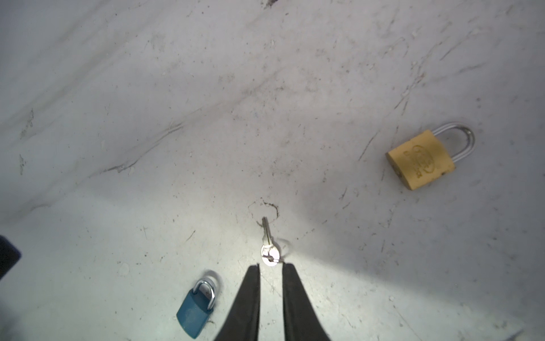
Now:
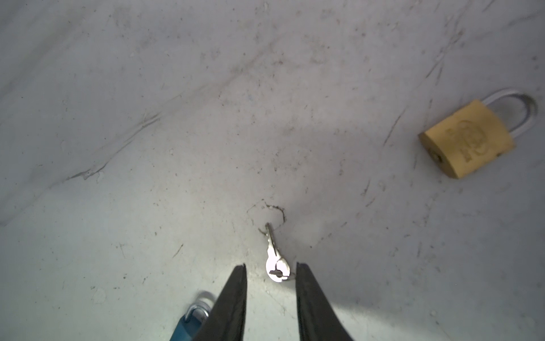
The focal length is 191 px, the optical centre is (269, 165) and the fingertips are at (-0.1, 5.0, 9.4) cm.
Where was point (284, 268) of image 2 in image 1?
[275, 254]
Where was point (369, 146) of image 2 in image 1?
[347, 160]
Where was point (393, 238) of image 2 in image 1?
[363, 235]
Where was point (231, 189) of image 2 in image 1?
[237, 187]
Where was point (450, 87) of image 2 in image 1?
[413, 117]
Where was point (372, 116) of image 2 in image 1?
[351, 136]
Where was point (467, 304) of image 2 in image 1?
[418, 292]
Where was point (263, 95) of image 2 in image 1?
[266, 113]
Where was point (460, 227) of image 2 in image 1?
[415, 229]
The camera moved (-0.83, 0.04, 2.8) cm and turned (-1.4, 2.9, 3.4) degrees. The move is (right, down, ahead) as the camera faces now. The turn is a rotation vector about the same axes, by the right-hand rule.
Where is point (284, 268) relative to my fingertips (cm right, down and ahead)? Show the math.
In image 1: (275, 254)
Lens distortion: small
With the camera's turn undone = (275, 254) rotated by (1.4, -2.9, -3.4) degrees = (270, 248)
Parallax in y = 248 - 268 = -20 px
Pixels from centre = 248 - 165 = 83 px
Depth = (focal length · move down - pixels from centre · move ahead) / parallax = (191 · 0.04 - 83 · 2.8) / (-20) = (7.64 - 232.4) / (-20) = -224.76 / (-20) = 11.2 cm
Right of the camera ≈ 0.9 cm
Down from the camera ≈ 5.6 cm
Offset = (right, down, depth) - fingertips = (0.9, 5.6, 11.2) - (-0.1, 5.0, 9.4) = (1.0, 0.6, 1.8) cm
Between the fingers? maybe
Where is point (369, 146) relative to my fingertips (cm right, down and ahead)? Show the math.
In image 1: (347, 160)
Lens distortion: small
With the camera's turn undone = (347, 160) rotated by (1.4, -2.9, -3.4) degrees = (335, 151)
Parallax in x = 335 - 369 = -34 px
Pixels from centre = 335 - 269 = 66 px
Depth = (focal length · move right - pixels from centre · move ahead) / parallax = (191 · (-0.83) - 66 · 2.8) / (-34) = (-158.53 - 184.8) / (-34) = -343.33 / (-34) = 10.1 cm
Right of the camera = (x - centre x) · depth / focal length = (369 - 269) · 10.1 / 191 = 5.3 cm
Down from the camera = (y - centre y) · depth / focal length = (146 - 165) · 10.1 / 191 = -1.0 cm
Offset = (right, down, depth) - fingertips = (5.3, -1.0, 10.1) - (-0.1, 5.0, 9.4) = (5.4, -6.0, 0.7) cm
Between the fingers? no
